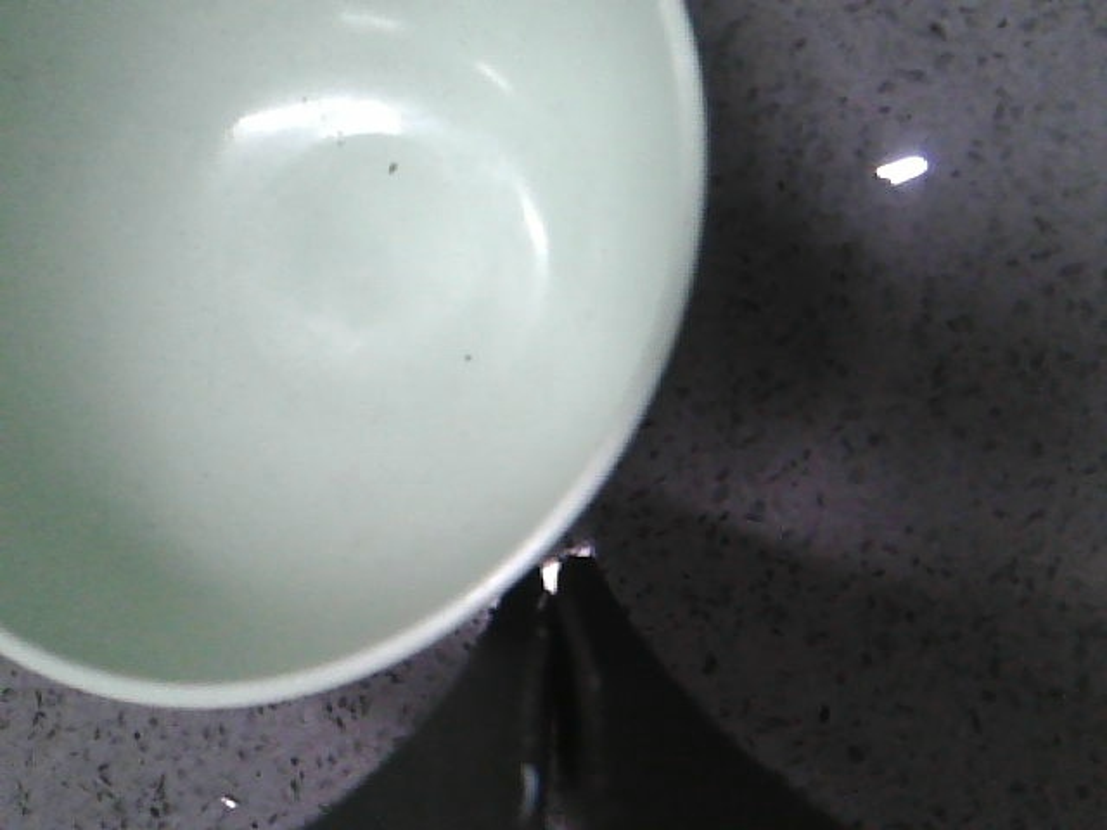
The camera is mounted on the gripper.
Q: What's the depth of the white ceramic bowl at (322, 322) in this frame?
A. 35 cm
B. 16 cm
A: B
